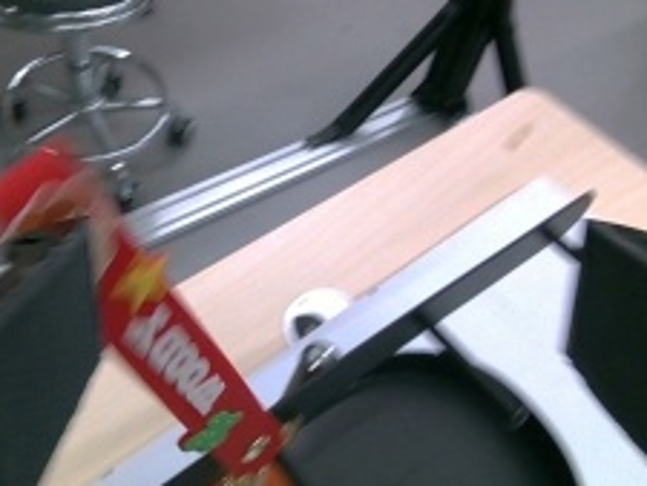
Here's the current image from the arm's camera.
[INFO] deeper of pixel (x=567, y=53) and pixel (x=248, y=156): Pixel (x=567, y=53).
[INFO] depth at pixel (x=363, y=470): 0.36 m.
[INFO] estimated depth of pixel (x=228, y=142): 1.36 m.
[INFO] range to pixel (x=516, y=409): 0.37 m.
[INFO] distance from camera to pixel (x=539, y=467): 0.38 m.
